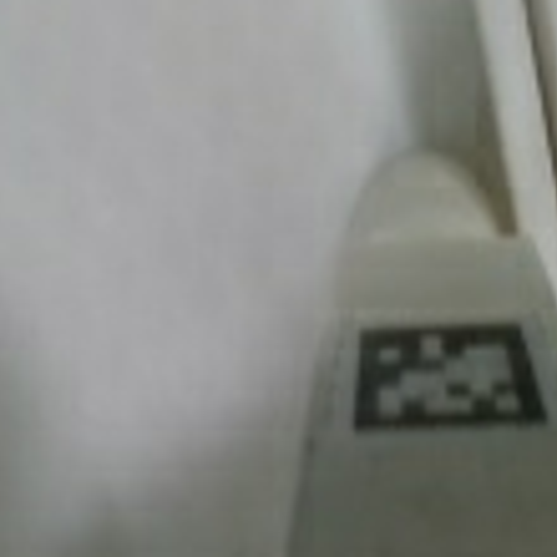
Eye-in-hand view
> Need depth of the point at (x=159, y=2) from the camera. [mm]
It's about 152mm away.
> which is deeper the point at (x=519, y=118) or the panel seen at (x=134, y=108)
Probably the panel seen at (x=134, y=108).
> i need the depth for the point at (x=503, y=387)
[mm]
Approximately 78mm.
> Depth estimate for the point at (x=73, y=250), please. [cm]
Depth: 16.2cm.
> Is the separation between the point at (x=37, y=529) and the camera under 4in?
No
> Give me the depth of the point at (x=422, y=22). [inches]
The depth is 5.8in.
